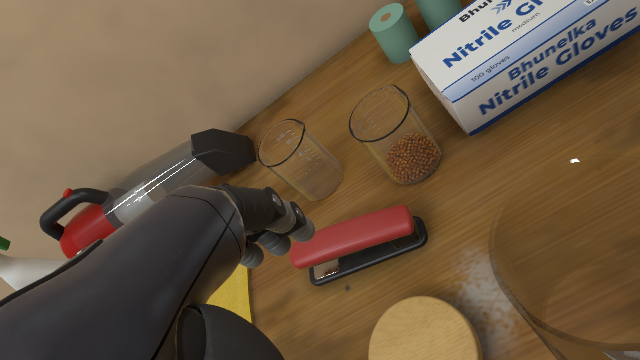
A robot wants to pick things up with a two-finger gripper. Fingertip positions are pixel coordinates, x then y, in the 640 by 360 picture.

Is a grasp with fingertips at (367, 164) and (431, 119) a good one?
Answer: Yes

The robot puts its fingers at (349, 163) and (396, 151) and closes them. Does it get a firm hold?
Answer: No

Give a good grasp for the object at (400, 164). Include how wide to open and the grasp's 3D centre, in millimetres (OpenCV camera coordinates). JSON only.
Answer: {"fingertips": [[366, 166], [432, 125]], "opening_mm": 81, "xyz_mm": [83, -36, 436]}

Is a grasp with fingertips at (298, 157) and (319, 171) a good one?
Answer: Yes

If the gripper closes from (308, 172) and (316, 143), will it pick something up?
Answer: No

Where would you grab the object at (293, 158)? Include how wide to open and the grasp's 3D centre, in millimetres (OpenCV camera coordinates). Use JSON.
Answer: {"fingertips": [[281, 189], [327, 139]], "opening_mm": 83, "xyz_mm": [-19, -19, 508]}

